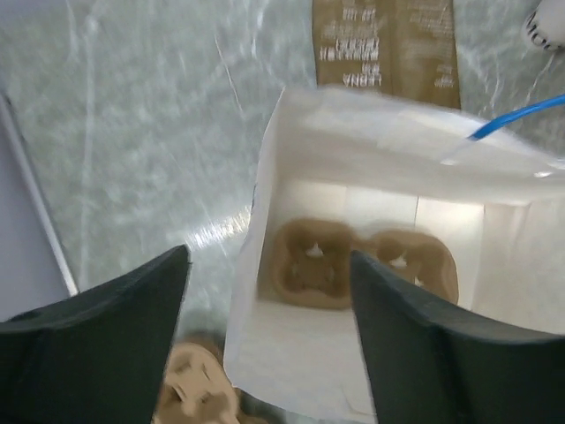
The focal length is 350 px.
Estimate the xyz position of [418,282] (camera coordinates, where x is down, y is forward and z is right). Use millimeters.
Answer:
(84, 424, 170)

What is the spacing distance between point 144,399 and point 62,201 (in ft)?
1.403

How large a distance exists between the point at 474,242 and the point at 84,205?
51.3cm

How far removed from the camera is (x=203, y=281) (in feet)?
1.458

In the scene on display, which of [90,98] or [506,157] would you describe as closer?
[506,157]

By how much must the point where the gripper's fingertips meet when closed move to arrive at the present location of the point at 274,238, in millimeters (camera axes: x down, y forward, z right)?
(11, 265, -2)

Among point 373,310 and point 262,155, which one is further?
point 262,155

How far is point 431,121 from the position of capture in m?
0.189

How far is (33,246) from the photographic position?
1.446ft

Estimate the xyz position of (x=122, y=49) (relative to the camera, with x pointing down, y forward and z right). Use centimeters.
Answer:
(-22.0, 45.5, -21.2)

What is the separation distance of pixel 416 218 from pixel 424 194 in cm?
3.2

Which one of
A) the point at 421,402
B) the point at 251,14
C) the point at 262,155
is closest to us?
the point at 421,402

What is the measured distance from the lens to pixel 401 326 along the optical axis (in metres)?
0.085

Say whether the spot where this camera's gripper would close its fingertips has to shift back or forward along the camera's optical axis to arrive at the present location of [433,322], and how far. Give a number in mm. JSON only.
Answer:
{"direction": "back", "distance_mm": 78}

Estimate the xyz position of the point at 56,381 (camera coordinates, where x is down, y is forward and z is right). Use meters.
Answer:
(0.031, 0.064, -0.042)

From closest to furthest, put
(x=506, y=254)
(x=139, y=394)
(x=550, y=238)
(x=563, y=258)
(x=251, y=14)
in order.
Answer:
(x=139, y=394) → (x=563, y=258) → (x=550, y=238) → (x=506, y=254) → (x=251, y=14)

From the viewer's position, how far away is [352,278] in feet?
0.463

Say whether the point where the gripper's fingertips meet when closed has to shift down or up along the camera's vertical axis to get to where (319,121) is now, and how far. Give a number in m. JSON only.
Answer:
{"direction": "up", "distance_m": 0.075}

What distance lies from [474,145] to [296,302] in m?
0.251

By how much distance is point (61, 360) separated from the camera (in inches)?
2.54

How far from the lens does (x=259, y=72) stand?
45.6cm

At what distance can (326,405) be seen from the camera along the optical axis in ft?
0.575

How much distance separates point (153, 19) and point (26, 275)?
0.365 metres

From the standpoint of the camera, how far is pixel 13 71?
1.486 feet

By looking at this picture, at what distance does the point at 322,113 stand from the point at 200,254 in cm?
29.5

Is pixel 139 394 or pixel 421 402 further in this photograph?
pixel 139 394

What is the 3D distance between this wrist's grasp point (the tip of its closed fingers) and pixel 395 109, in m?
0.109
